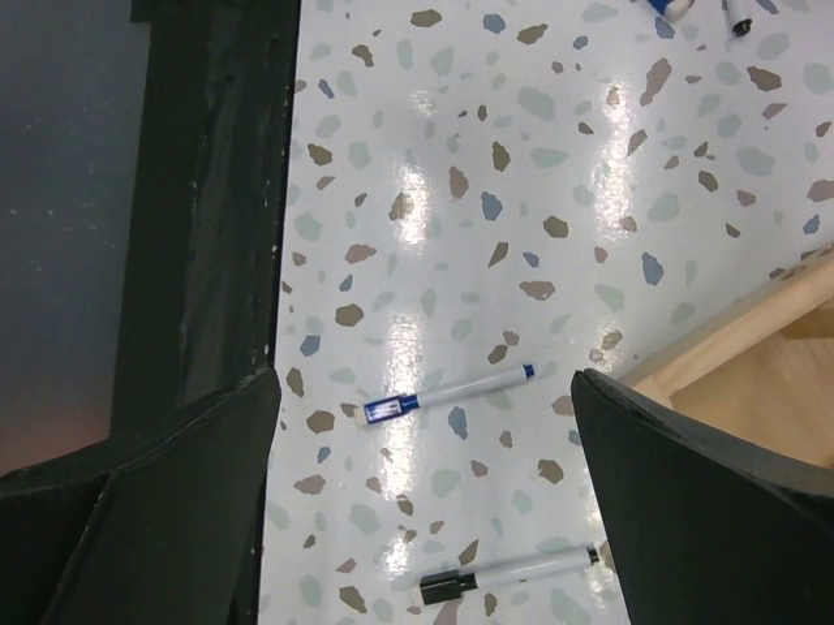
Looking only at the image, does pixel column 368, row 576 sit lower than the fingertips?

yes

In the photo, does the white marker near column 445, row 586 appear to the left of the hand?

no

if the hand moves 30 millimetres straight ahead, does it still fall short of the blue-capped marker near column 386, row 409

yes

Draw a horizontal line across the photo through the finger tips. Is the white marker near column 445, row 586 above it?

no

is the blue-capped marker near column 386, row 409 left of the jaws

yes

